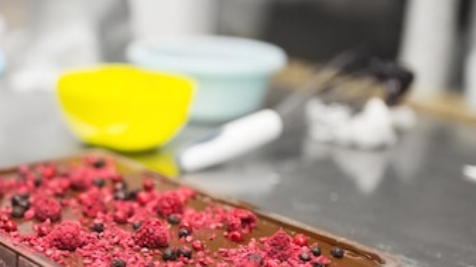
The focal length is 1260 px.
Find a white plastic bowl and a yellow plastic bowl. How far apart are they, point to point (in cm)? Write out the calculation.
White plastic bowl: pixel (215, 71), depth: about 128.4 cm
Yellow plastic bowl: pixel (125, 106), depth: about 118.7 cm
Gap in the image plane: about 10.4 cm
Depth gap = 128.4 - 118.7 = 9.7 cm
Straight-line distance = sqrt(gap in the image plane^2 + depth gap^2) = sqrt(10.4^2 + 9.7^2) = 14.2 cm
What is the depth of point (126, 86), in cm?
126.5
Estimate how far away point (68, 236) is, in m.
0.887
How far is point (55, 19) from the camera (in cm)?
155.8
